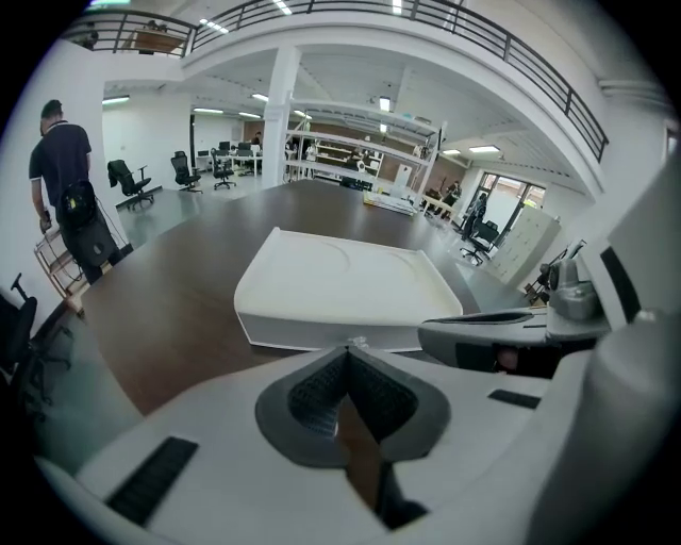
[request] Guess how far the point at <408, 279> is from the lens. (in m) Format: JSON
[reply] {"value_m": 0.209}
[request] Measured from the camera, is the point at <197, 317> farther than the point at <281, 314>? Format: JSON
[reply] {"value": true}
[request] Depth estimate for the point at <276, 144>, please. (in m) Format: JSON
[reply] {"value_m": 1.819}
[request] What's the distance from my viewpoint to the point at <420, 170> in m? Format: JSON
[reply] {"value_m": 2.079}
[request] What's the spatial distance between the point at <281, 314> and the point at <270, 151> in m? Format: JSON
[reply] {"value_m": 2.650}
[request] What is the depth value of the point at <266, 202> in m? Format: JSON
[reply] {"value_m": 0.545}
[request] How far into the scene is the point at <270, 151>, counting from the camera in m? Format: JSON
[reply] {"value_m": 1.887}
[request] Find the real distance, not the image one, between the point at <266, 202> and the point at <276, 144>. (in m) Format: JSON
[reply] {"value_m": 2.077}
